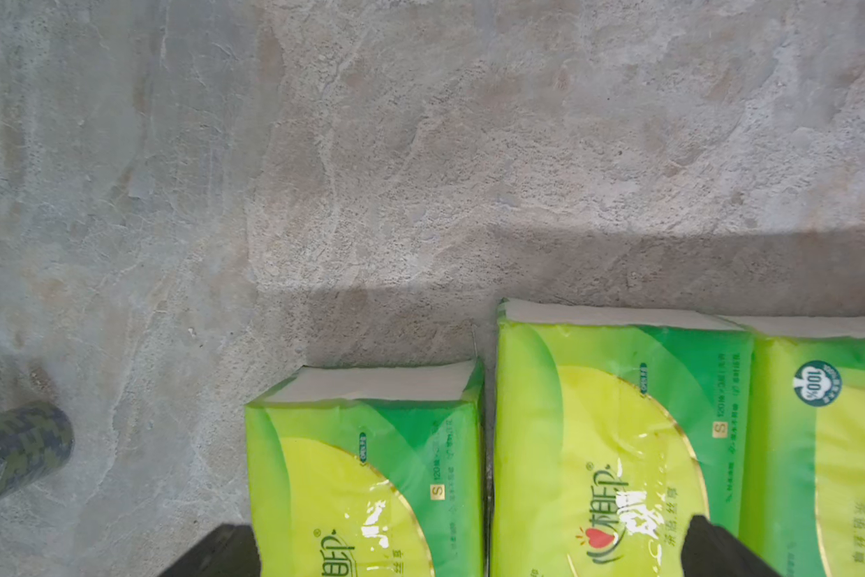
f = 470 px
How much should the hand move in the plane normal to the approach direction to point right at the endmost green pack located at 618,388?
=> right: 5.5 centimeters and down: 2.6 centimeters
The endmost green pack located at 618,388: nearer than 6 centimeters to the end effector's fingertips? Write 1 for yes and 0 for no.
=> 0
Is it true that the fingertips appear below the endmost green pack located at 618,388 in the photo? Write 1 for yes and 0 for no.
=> 1
